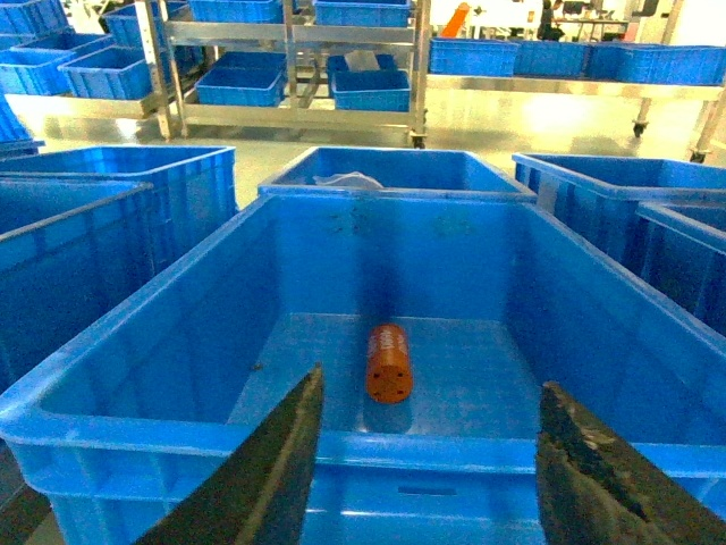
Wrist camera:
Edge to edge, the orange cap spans 4.2 centimetres.
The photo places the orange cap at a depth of 41.8 centimetres.
